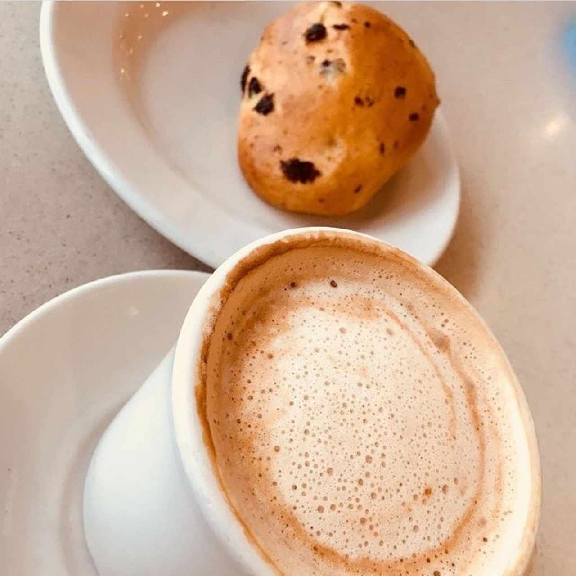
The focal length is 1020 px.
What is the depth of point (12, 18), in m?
0.297
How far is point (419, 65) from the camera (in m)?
0.309
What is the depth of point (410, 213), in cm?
30.9
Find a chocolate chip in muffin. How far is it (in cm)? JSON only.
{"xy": [299, 170], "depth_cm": 29.6}
